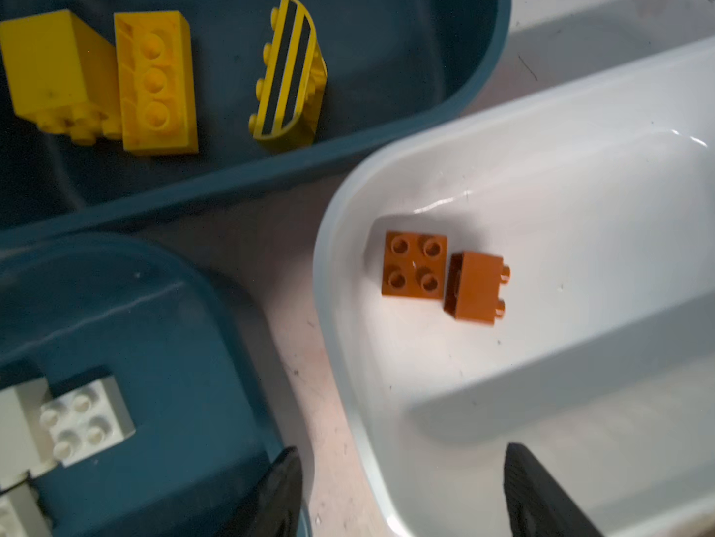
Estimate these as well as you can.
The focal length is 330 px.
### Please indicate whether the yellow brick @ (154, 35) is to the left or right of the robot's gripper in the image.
Left

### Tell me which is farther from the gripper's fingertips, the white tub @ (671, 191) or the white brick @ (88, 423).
The white tub

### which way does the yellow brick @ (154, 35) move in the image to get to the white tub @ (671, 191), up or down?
Down

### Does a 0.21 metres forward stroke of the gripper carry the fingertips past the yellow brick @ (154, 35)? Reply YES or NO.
YES

